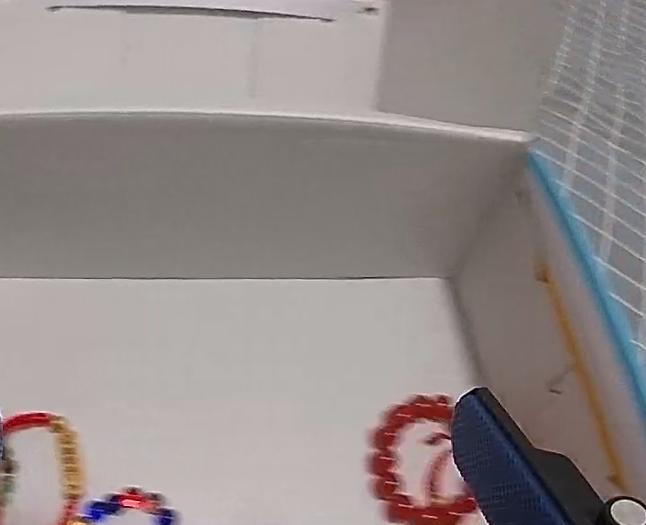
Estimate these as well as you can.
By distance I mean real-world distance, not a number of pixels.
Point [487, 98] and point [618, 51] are 0.63 m apart.
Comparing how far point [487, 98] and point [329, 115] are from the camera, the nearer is point [329, 115].
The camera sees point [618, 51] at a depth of 0.77 m.
